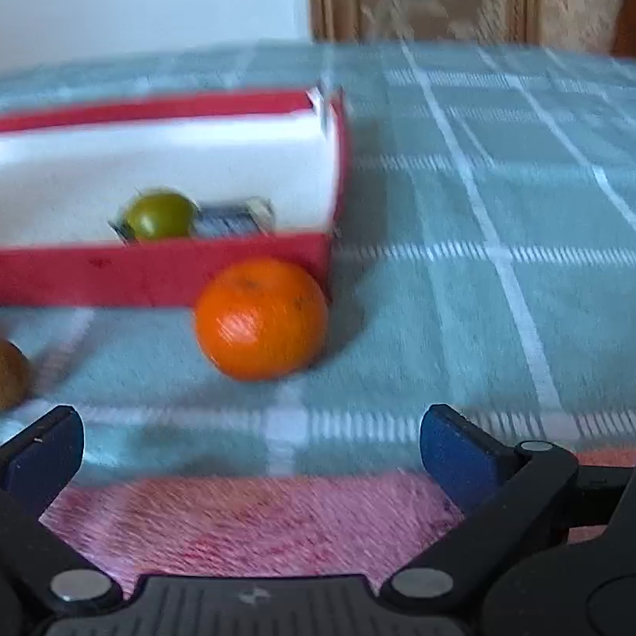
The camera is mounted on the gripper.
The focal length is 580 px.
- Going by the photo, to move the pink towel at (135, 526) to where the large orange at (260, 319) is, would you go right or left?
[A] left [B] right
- B
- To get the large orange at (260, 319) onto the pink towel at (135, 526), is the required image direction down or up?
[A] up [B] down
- B
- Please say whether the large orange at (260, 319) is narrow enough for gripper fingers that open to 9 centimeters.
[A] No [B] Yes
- B
